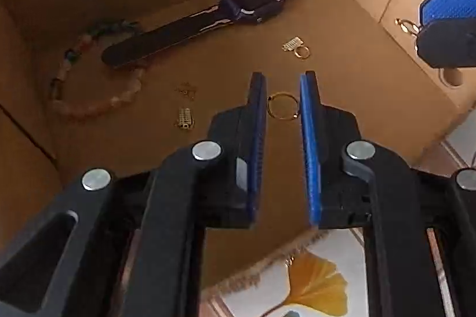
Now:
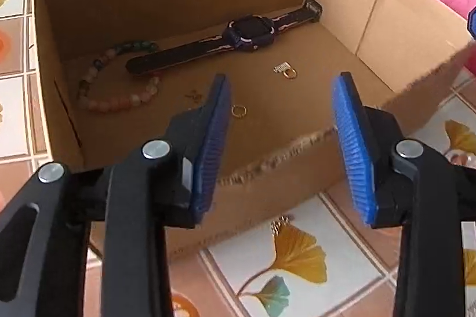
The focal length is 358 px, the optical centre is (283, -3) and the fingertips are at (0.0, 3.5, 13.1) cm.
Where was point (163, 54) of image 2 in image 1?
[147, 36]
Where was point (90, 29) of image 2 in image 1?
[57, 13]
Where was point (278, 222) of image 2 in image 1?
[291, 252]
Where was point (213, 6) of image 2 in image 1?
out of view
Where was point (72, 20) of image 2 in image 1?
[36, 2]
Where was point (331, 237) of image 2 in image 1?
[357, 264]
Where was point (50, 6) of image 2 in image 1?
out of view
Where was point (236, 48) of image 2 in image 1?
[236, 22]
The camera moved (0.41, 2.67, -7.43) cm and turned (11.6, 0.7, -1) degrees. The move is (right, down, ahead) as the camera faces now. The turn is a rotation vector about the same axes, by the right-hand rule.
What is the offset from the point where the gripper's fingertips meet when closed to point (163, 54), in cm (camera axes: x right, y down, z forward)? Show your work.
Match in image 1: (147, 36)
Lens distortion: small
Corrected for the turn = (147, 36) rotated by (-11.6, -0.7, 1) degrees = (135, 110)
Disparity in y = 110 − 54 = 56 px
Pixels from centre = 110 − (-3) = 113 px
Depth = (focal length × move down − pixels from centre × move ahead) ÷ disparity = (358 × 2.67 − 113 × (-7.43)) ÷ 56 = (955.86 − (-839.59)) ÷ 56 = 1795.45 ÷ 56 = 32.1 cm
Right of the camera ≈ -11.3 cm
Down from the camera ≈ 5.4 cm
From the fingertips = (right, down, depth) − fingertips = (-11.3, 5.4, 32.1) − (0.0, 3.5, 13.1) = (-11.3, 1.9, 19.0) cm
Between the fingers? no
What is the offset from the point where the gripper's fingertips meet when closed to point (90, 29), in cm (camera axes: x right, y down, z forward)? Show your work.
Match in image 1: (57, 13)
Lens distortion: significant, but it mostly cancels in the depth
Corrected for the turn = (57, 13) rotated by (-11.6, -0.7, 1) degrees = (43, 84)
Disparity in y = 84 − 29 = 55 px
Pixels from centre = 84 − (-3) = 87 px
Depth = (focal length × move down − pixels from centre × move ahead) ÷ disparity = (358 × 2.67 − 87 × (-7.43)) ÷ 55 = (955.86 − (-646.41)) ÷ 55 = 1602.27 ÷ 55 = 29.1 cm
Right of the camera ≈ -17.6 cm
Down from the camera ≈ 2.9 cm
From the fingertips = (right, down, depth) − fingertips = (-17.6, 2.9, 29.1) − (0.0, 3.5, 13.1) = (-17.6, -0.6, 16.0) cm
Between the fingers? no
